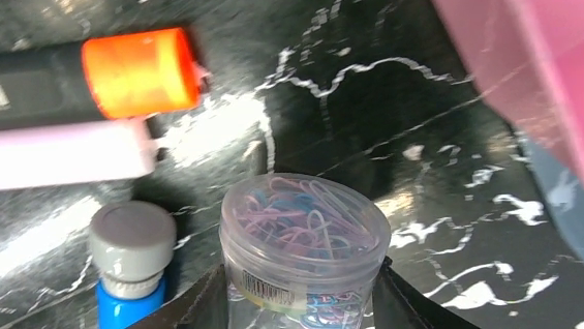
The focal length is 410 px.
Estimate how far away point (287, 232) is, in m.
0.125
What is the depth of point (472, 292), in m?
0.190
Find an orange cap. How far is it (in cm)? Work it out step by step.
Position in the image: (142, 72)
Edge pixels: (87, 81), (194, 67)
Size in the image = sqrt((194 - 87)^2 + (81 - 67)^2) = 108 px
Physical size ≈ 3.6 cm
Depth = focal length * physical size / size in the image = 410 * 3.6 / 108 = 13.7 cm
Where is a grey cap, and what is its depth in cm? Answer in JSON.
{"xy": [132, 233], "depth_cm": 15.6}
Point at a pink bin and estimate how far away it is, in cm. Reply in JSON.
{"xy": [525, 36], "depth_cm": 7.4}
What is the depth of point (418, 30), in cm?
13.7
